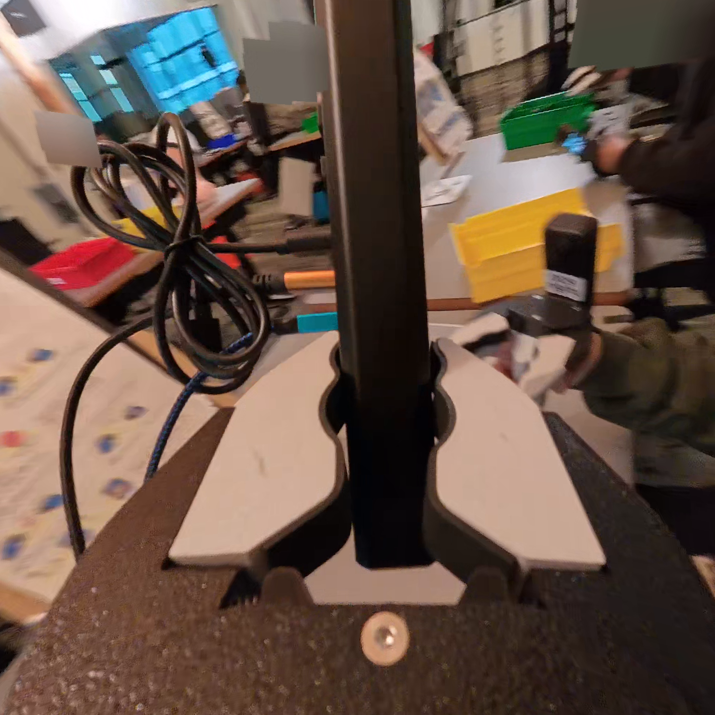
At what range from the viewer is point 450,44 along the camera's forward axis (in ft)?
6.838

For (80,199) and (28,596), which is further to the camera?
(28,596)

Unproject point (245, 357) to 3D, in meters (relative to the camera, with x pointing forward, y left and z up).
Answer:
(0.138, 0.038, 0.000)

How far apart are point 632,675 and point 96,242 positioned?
2323 mm

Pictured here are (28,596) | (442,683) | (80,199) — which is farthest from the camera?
(28,596)

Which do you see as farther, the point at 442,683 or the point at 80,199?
the point at 80,199

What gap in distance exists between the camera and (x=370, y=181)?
3.81 inches

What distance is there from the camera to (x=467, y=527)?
0.212 ft

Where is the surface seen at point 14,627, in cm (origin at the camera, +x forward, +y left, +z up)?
(165.4, 137.7, -109.8)

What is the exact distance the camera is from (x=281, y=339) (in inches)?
39.78

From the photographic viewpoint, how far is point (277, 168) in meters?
4.183

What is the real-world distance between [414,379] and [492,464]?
0.032 meters

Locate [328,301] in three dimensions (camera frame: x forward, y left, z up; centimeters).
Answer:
(103.6, 7.1, 14.5)

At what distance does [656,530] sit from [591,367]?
361mm

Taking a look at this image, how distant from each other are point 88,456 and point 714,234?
1.322 m

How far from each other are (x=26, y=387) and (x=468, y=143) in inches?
69.95

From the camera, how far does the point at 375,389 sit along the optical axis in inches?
4.00

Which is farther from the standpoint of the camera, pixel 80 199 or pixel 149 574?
pixel 80 199

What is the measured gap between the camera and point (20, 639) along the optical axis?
1.601 meters

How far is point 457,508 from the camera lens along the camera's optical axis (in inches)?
2.66

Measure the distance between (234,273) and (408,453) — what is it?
0.122m

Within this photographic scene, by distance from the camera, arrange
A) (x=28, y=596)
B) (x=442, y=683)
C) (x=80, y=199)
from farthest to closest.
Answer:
(x=28, y=596)
(x=80, y=199)
(x=442, y=683)

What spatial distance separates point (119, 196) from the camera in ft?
0.563
